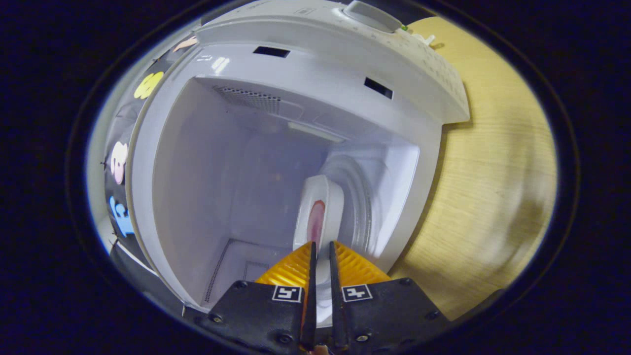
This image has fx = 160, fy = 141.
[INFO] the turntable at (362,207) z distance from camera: 0.15m.
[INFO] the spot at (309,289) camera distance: 0.07m.
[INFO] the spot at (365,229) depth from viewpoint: 0.14m.
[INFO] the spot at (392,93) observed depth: 0.08m.
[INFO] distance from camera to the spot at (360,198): 0.16m.
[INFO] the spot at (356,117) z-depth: 0.09m.
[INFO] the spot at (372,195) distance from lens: 0.15m.
